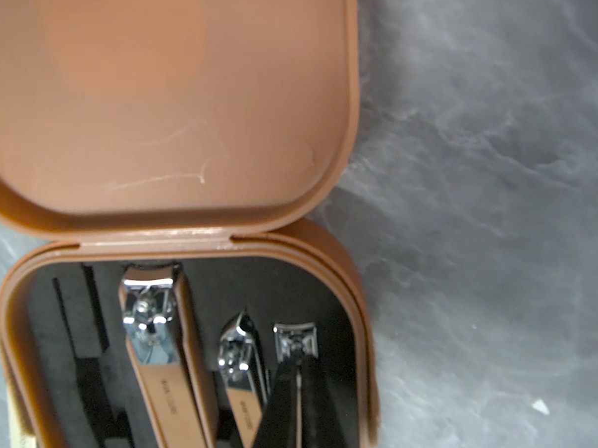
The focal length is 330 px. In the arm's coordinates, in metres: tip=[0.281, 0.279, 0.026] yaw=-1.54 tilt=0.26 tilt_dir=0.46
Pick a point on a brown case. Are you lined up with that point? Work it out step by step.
Brown case: pixel (128, 42)
Where the gripper would land: (285, 376)
Offset right in the picture: about -0.038 m
Offset up in the picture: about 0.084 m
Picture right, in the arm's axes = (cos(yaw), sin(yaw)) = (cos(-1.54), sin(-1.54)) = (0.031, -1.000)
Picture up, in the arm's axes = (-sin(yaw), cos(yaw)) = (1.000, 0.031)
Move = offset right * picture right + offset up * picture up = -0.038 * (0.031, -1.000) + 0.084 * (1.000, 0.031) = (0.083, 0.041) m
Goal = tip + move = (0.281, 0.279) + (0.083, 0.041) = (0.364, 0.320) m
Length of the move = sqrt(0.083^2 + 0.041^2) = 0.093 m
Lined up (within 0.02 m)? 0.093 >= 0.02, so no
